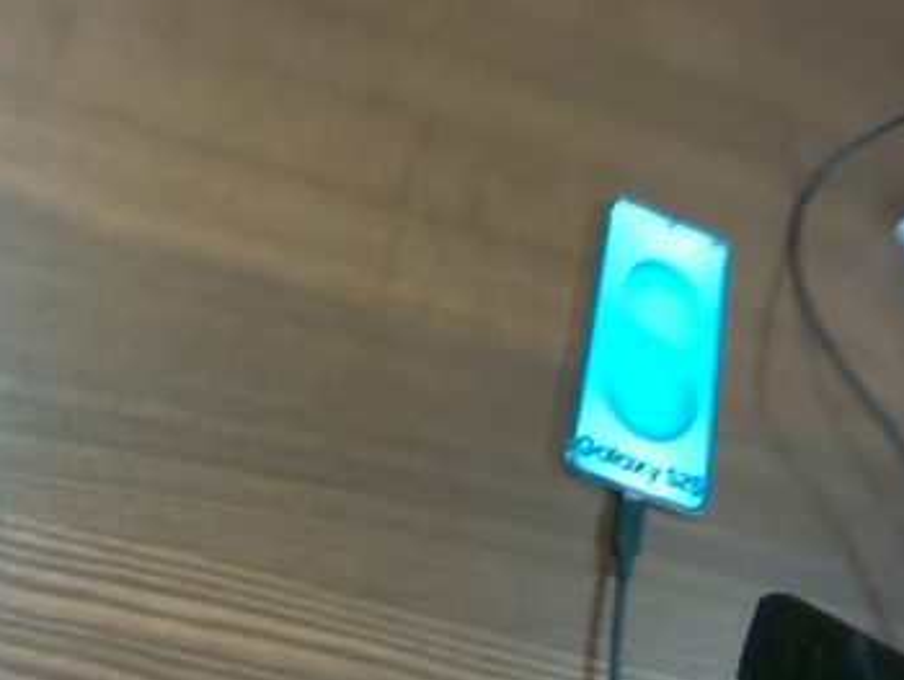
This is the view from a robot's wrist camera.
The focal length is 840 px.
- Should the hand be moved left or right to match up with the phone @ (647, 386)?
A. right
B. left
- A. right
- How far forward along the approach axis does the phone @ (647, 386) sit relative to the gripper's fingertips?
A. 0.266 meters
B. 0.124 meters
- A. 0.266 meters
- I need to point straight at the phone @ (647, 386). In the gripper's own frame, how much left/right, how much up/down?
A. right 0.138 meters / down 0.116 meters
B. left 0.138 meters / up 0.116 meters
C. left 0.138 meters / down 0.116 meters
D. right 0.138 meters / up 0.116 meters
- A. right 0.138 meters / down 0.116 meters
